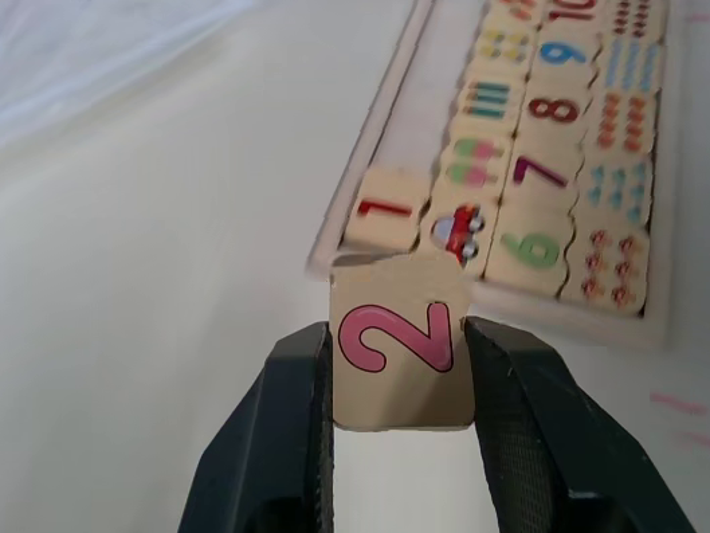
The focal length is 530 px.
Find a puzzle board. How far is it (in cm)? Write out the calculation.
Pixel: (514, 151)
Edges: (372, 105), (674, 176)
Size in the image = sqrt((674 - 372)^2 + (176 - 105)^2) = 310 px
True size: about 13.0 cm
Depth = focal length * true size / size in the image = 530 * 13.0 / 310 = 22.2 cm
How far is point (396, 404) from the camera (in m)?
0.092
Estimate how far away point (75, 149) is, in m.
0.246
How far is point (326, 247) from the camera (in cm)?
21.0
